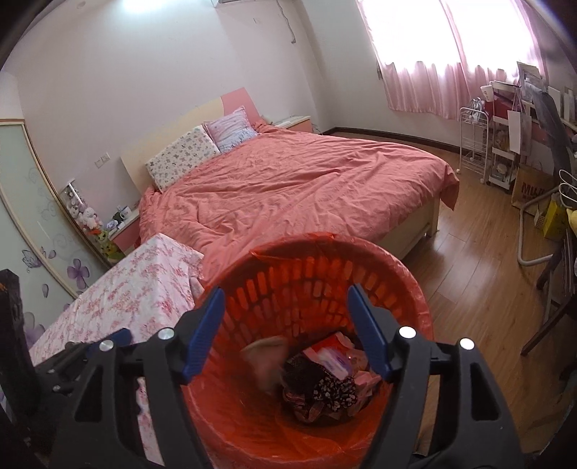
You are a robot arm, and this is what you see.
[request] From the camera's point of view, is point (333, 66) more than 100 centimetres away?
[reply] Yes.
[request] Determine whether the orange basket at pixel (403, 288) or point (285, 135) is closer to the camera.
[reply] The orange basket at pixel (403, 288).
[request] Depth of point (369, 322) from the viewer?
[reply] 8.6 centimetres.
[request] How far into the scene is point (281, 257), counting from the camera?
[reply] 30.2 centimetres.
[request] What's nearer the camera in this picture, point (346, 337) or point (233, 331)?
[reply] Point (233, 331).
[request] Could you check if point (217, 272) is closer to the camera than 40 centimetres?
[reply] No.
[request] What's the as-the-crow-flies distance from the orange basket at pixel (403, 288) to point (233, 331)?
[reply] 24.0 centimetres.
